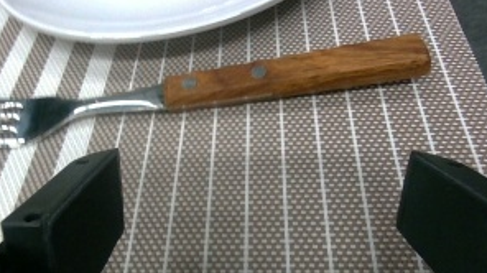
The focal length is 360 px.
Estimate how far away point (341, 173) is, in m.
0.122
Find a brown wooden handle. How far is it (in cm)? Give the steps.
Position in the image: (384, 60)
Edges: (165, 97), (428, 53)
Apparent size = √((428 - 165)² + (97 - 53)²) = 267 px
Actual size ≈ 9.8 cm
Depth = focal length · actual size / apparent size = 360 · 9.8 / 267 = 13.2 cm
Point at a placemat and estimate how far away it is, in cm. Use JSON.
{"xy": [265, 262], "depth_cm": 11.0}
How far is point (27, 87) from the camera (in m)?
0.164
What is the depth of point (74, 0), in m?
0.181
